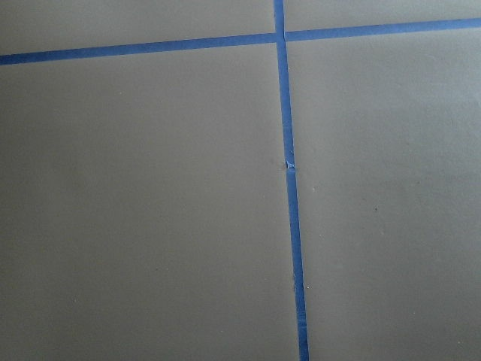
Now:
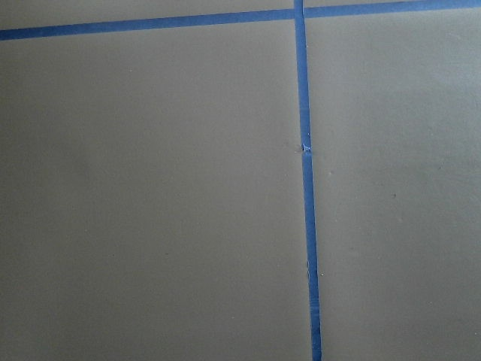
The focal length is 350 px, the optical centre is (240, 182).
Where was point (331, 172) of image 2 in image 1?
[314, 188]
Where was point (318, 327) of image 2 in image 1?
[305, 339]
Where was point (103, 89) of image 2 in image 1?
[94, 111]
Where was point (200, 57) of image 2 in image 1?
[187, 79]
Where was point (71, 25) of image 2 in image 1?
[63, 51]
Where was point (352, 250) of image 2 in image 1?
[336, 262]
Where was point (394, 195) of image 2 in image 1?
[375, 209]
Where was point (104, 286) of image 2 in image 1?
[96, 301]
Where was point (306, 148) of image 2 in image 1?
[289, 165]
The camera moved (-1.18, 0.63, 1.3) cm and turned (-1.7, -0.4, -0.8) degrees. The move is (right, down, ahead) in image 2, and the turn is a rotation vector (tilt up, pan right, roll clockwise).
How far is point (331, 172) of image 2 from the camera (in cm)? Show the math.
In image 1: (314, 188)
Lens distortion: small
Without the rotation = (314, 188) rotated by (1.7, 0.4, 0.8) degrees = (317, 179)
Disparity in x = 317 − 331 = -14 px
Pixels from centre = 317 − 240 = 77 px
Depth = (focal length × move right − pixels from centre × move ahead) / disparity = (350 × (-1.18) − 77 × 1.3) / (-14) = (-413 − 100.1) / (-14) = -513.1 / (-14) = 36.6 cm
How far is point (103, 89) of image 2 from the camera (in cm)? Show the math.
In image 1: (94, 111)
Lens distortion: small
Without the rotation = (94, 111) rotated by (1.7, 0.4, 0.8) degrees = (97, 98)
Disparity in y = 98 − 89 = 9 px, too small to triangulate
Depth by eye ≈ 35.2 cm
